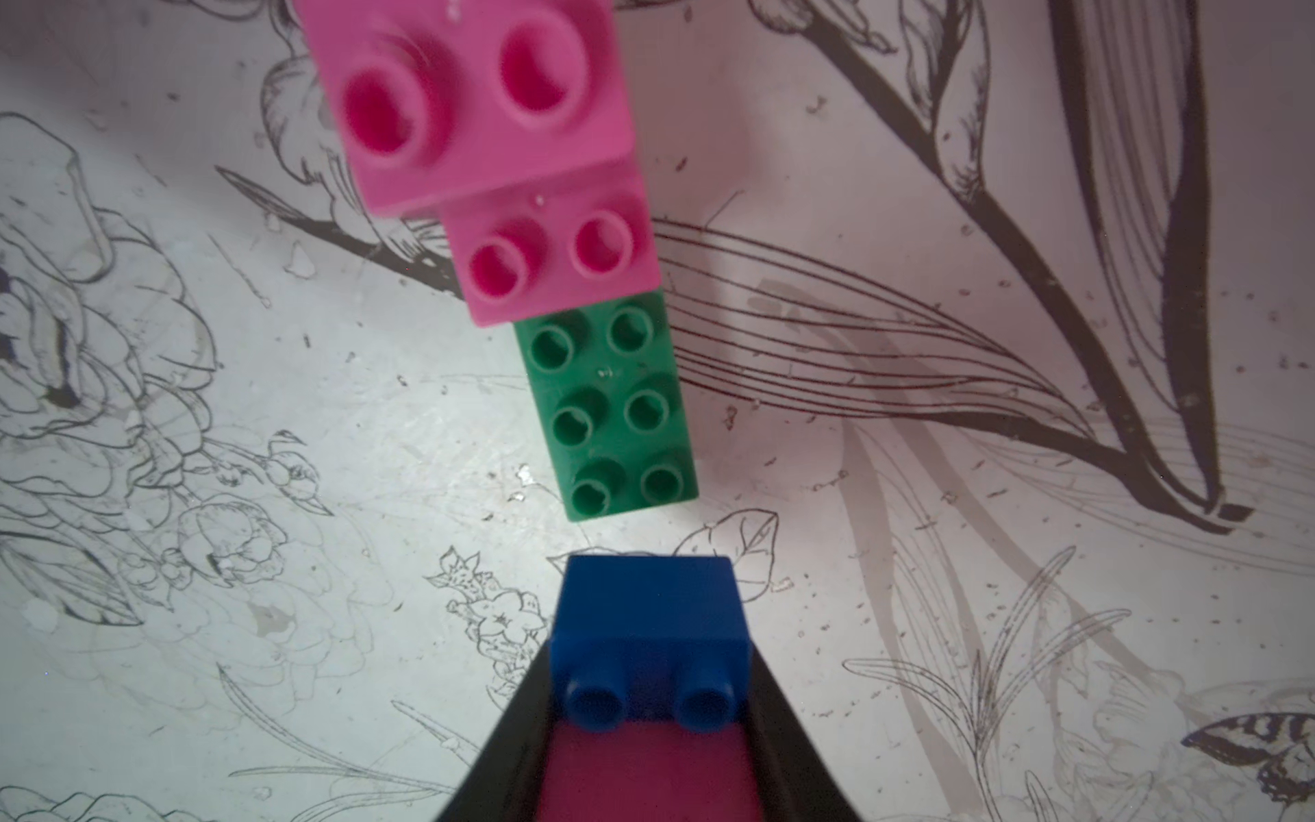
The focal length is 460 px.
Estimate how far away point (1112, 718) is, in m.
0.152
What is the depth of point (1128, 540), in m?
0.131
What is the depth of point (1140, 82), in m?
0.098
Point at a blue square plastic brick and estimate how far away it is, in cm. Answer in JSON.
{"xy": [650, 649], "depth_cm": 7.2}
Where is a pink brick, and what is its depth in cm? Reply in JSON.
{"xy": [431, 61], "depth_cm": 4.8}
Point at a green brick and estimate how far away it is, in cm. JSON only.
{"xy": [600, 357], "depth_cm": 9.5}
